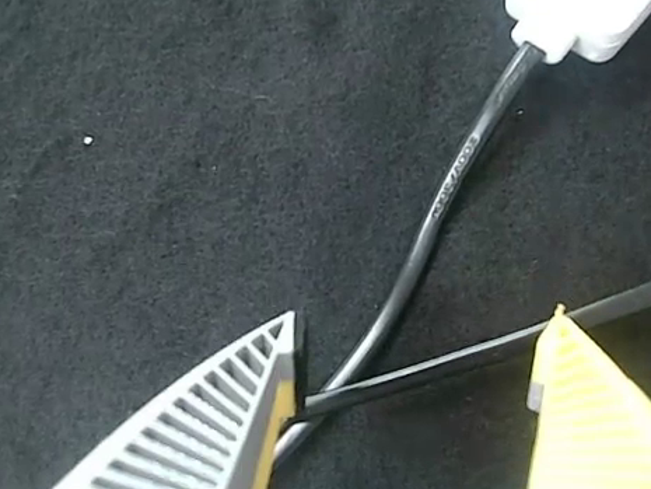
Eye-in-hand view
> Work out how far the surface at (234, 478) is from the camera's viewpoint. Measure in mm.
~91 mm
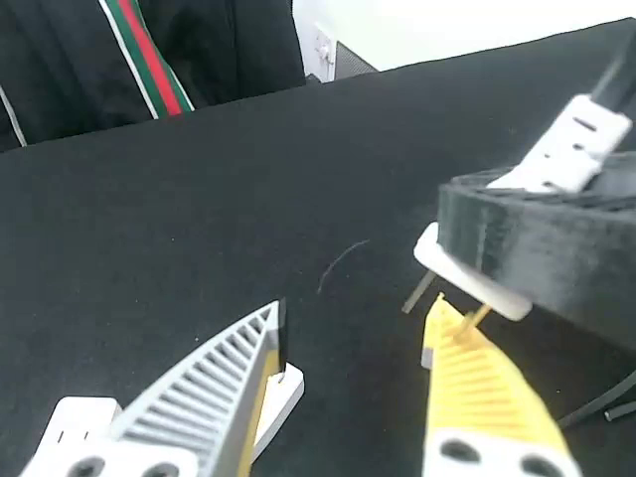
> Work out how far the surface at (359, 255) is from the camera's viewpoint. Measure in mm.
~325 mm
